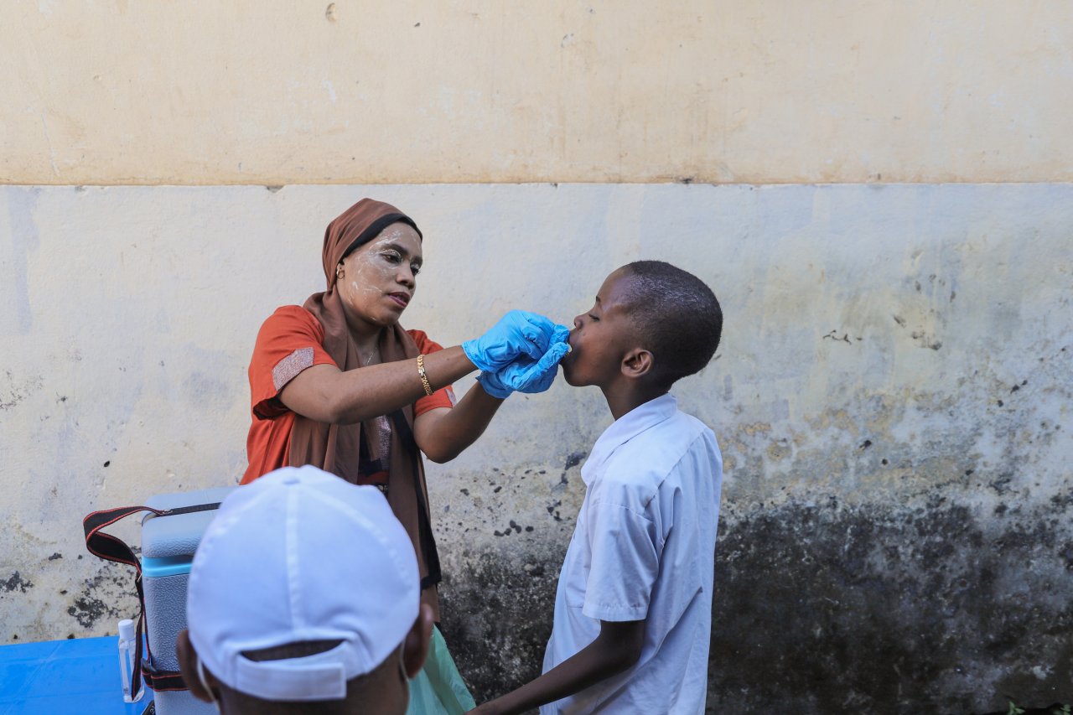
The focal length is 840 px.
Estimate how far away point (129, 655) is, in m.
1.723
